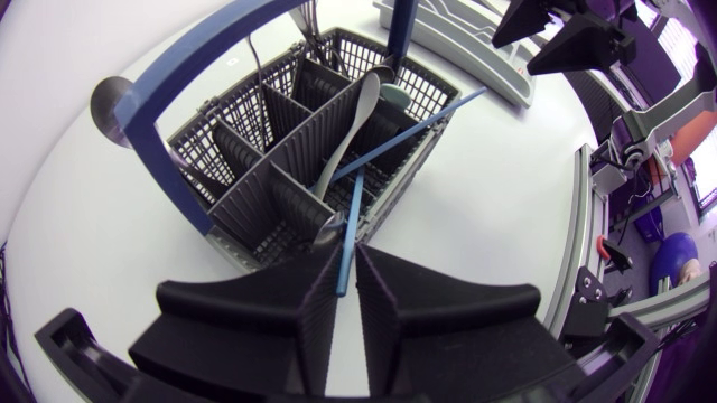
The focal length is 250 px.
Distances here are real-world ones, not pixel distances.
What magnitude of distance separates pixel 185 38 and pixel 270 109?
15.4 cm

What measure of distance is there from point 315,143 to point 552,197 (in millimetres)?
370

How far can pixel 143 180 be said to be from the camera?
0.26 m

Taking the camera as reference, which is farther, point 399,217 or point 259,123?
point 399,217

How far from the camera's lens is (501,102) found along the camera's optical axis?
38.6cm

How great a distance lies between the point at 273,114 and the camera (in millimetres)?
219

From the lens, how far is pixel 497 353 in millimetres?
31

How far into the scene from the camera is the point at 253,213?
180 mm

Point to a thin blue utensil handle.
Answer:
[352,224]

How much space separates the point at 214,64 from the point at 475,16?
623 mm

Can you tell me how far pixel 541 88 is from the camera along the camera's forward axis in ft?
1.46

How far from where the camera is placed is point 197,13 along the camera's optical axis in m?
0.45

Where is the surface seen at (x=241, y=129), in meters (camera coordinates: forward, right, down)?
(0.213, -0.097, -0.048)

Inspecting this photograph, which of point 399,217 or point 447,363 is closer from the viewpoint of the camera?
point 447,363

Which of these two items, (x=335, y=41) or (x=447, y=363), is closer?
(x=447, y=363)

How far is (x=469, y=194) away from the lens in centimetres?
29.2

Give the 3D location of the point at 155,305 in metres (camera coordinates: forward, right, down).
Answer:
(0.194, -0.211, 0.134)

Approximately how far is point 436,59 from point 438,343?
0.48m
